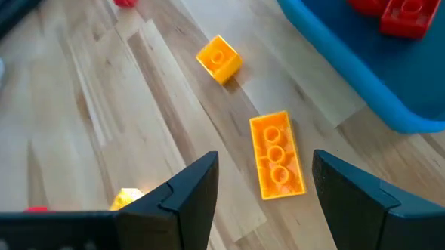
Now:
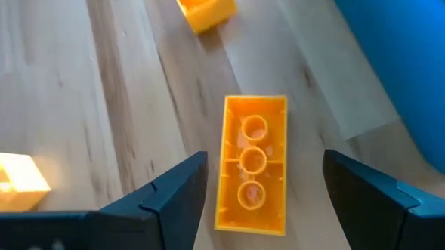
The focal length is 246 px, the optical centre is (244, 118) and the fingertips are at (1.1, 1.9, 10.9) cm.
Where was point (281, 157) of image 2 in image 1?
[292, 148]
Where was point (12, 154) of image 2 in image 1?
[128, 188]
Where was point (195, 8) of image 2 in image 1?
[217, 70]
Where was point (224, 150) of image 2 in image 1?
[256, 152]
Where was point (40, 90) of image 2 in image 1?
[132, 146]
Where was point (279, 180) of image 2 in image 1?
[294, 162]
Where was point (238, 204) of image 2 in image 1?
[273, 182]
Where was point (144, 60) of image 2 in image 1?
[193, 110]
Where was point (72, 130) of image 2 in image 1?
[159, 165]
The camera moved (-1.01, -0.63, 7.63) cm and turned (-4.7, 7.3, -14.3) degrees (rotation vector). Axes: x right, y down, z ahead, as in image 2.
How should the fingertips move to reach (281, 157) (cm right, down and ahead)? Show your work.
Match in image 1: (292, 148)
Lens distortion: small
Without the rotation = (292, 148) rotated by (4.7, -7.3, 14.3) degrees = (254, 134)
Shift in x = 254 − 281 = -27 px
Pixels from centre = 254 − 244 = 10 px
Depth = (focal length × move right − pixels from centre × move ahead) / shift = (246 × (-1.01) − 10 × 7.63) / (-27) = (-248.46 − 76.3) / (-27) = -324.76 / (-27) = 12.0 cm
Right of the camera = (x − centre x) × depth / focal length = (281 − 244) × 12.0 / 246 = 1.8 cm
Down from the camera = (y − centre y) × depth / focal length = (157 − 118) × 12.0 / 246 = 1.9 cm
From the fingertips = (right, down, depth) − fingertips = (1.8, 1.9, 12.0) − (1.1, 1.9, 10.9) = (0.7, 0.0, 1.1) cm
Between the fingers? maybe
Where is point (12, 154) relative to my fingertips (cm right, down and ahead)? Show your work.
Match in image 1: (128, 188)
Lens distortion: small
Without the rotation = (128, 188) rotated by (4.7, -7.3, 14.3) degrees = (77, 135)
Shift in x = 77 − 12 = 65 px
Pixels from centre = 77 − 244 = -167 px
Depth = (focal length × move right − pixels from centre × move ahead) / shift = (246 × (-1.01) − (-167) × 7.63) / 65 = (-248.46 − (-1274.21)) / 65 = 1025.75 / 65 = 15.8 cm
Right of the camera ≈ -15.1 cm
Down from the camera ≈ 2.3 cm
From the fingertips = (right, down, depth) − fingertips = (-15.1, 2.3, 15.8) − (1.1, 1.9, 10.9) = (-16.2, 0.4, 4.9) cm
Between the fingers? no
